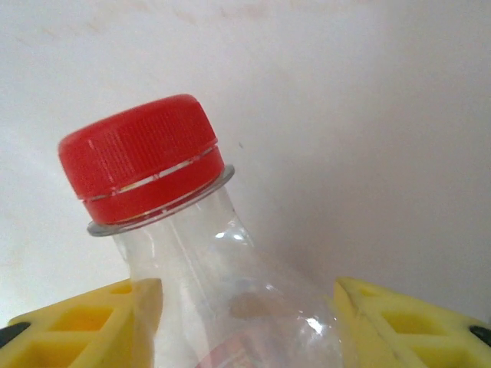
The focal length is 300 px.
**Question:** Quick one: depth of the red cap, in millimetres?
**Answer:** 59 mm

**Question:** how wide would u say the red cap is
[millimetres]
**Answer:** 21 mm

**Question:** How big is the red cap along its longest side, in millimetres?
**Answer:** 33 mm

